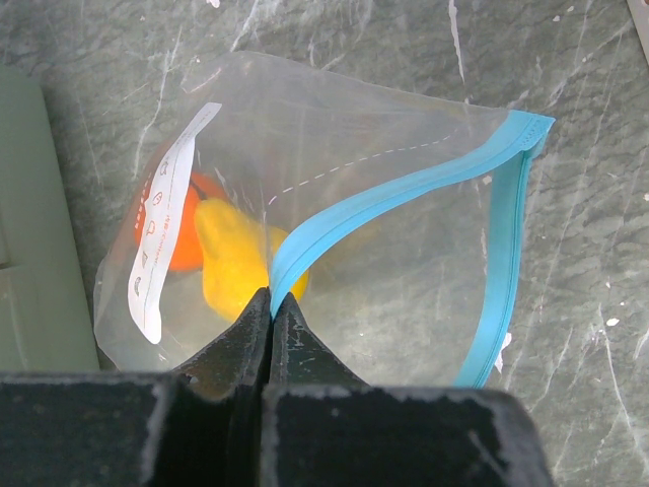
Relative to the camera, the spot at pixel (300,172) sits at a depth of 13.8 inches.
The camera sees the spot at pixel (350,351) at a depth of 14.4 inches.
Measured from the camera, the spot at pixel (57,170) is 14.3 inches away.
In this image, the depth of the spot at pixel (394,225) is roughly 13.8 inches.
